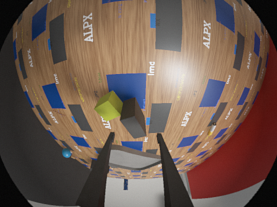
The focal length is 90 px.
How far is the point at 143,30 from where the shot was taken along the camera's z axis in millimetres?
116

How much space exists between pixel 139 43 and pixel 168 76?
3.20 inches

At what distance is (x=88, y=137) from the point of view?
284mm

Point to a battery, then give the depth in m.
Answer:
[211, 129], 0.256 m

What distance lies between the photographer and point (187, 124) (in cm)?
24.8

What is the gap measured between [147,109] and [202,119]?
0.190 meters

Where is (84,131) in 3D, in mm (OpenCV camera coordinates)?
(-185, 96, 264)

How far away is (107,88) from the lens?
0.176 metres

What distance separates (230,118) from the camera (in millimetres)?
256

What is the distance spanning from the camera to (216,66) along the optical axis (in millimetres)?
143

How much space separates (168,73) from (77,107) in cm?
23.3

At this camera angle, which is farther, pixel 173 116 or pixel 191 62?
pixel 173 116

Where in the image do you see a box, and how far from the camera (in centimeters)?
[132,119], 14.6 centimeters

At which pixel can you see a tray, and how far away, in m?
[131,159], 0.392 m

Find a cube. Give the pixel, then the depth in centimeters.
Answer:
[109,106], 15.6 centimeters

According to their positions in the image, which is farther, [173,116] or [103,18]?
[173,116]

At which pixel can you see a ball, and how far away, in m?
[66, 152], 0.342 m

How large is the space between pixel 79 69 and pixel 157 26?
6.43 inches

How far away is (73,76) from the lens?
15.6 centimetres

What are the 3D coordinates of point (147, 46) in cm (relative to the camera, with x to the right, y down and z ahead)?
(1.5, -9.5, 13.3)

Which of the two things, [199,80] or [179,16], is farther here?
[199,80]

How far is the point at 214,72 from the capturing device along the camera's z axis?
15.2cm
